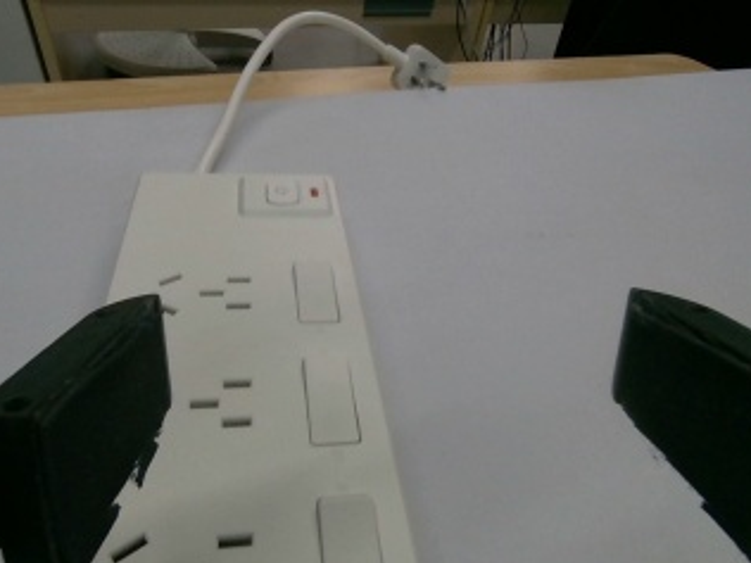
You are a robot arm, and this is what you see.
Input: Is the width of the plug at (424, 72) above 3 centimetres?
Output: Yes.
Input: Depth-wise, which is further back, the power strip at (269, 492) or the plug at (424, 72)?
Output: The plug.
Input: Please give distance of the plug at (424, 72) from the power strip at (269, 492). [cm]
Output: Roughly 34.6 centimetres.
